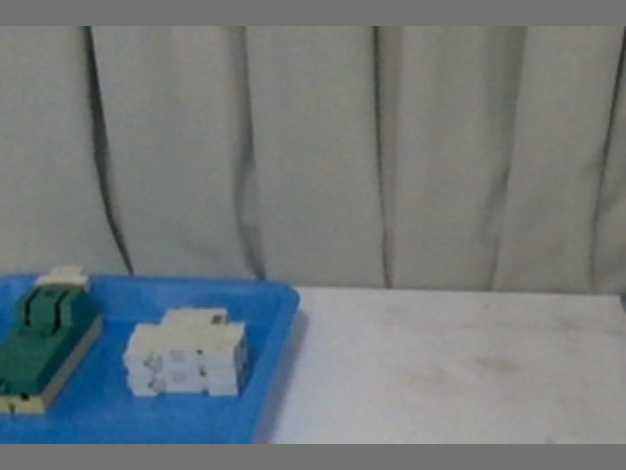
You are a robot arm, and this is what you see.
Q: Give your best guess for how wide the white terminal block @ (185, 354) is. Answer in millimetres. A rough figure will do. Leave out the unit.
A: 82
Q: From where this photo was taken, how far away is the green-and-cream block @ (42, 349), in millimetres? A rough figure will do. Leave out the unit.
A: 606
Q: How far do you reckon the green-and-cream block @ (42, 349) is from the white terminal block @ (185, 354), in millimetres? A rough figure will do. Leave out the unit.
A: 105
